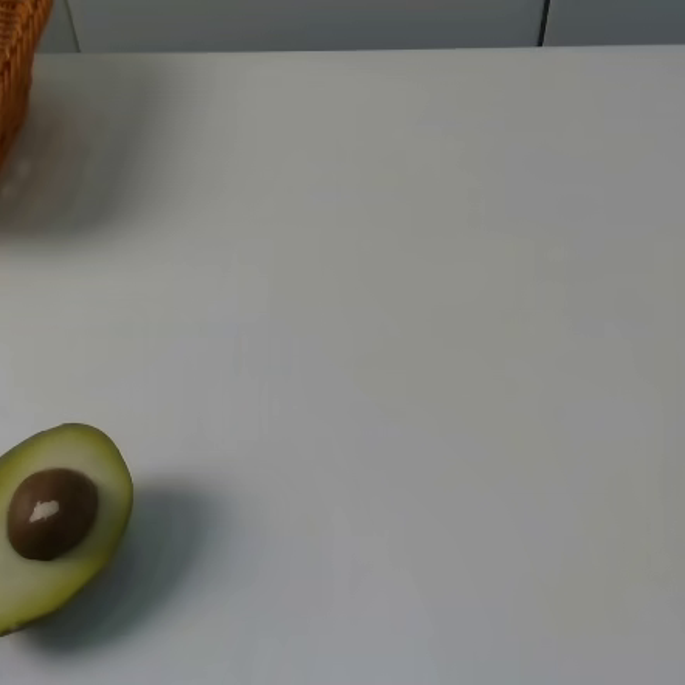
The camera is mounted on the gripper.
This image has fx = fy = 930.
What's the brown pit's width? 3.5 centimetres, roughly.
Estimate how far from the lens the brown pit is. It's 37.7 centimetres away.
